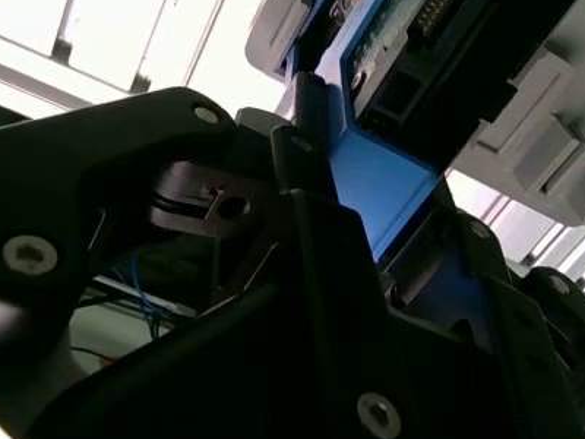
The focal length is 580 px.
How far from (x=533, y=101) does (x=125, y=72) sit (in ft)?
0.645

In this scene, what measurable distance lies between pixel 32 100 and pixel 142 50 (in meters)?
0.064

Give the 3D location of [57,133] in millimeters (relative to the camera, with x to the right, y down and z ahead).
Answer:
(-36, -13, 88)

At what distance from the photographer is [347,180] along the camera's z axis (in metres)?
0.128

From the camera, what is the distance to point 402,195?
0.128m

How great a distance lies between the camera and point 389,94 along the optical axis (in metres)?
0.119

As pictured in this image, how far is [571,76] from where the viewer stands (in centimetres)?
25.5

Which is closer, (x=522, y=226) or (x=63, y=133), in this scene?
(x=63, y=133)

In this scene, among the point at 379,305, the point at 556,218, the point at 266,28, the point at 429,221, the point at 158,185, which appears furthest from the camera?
the point at 556,218

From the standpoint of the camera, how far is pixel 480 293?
0.328 ft

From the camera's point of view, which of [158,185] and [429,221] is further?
[429,221]

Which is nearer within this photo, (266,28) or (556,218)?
(266,28)

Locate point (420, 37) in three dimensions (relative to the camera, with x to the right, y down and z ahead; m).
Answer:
(0.026, -0.036, 0.112)

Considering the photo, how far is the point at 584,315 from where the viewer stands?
0.110m

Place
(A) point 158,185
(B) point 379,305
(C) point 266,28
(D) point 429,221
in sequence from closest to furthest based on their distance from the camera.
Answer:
1. (B) point 379,305
2. (A) point 158,185
3. (D) point 429,221
4. (C) point 266,28

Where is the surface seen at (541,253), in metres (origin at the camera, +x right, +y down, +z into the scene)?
(0.146, 0.020, 0.335)

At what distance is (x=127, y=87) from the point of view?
0.936 feet

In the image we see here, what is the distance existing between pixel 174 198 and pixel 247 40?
0.177 m

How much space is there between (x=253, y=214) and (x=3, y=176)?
0.150 feet

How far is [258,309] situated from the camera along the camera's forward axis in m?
0.081

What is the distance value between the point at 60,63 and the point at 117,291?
105.2 centimetres

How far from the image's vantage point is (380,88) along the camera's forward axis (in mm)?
119

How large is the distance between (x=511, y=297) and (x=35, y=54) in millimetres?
258
